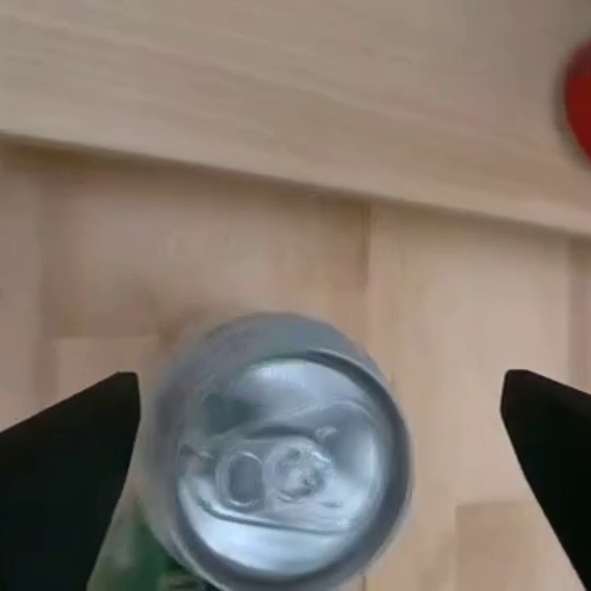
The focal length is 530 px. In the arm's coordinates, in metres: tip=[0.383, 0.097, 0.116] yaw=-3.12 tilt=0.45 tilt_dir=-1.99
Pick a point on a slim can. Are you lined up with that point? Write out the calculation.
Slim can: pixel (274, 452)
Going straight down, the gripper lands at: (328, 389)
Error right in the image ~ -0.012 m
Error up in the image ~ -0.012 m
Image right, in the arm's axes = (cos(yaw), sin(yaw)) = (cos(-3.12), sin(-3.12)) = (-1.000, -0.022)
Image up, in the arm's axes = (-sin(yaw), cos(yaw)) = (0.022, -1.000)
Move = error right * image right + error up * image up = -0.012 * (-1.000, -0.022) + (-0.012) * (0.022, -1.000) = (0.012, 0.012) m
Target = tip + move = (0.383, 0.097) + (0.012, 0.012) = (0.395, 0.109) m
Distance to move = sqrt(0.012**2 + 0.012**2) = 0.017 m
Lined up (within 0.02 m)? 0.017 < 0.02, so yes
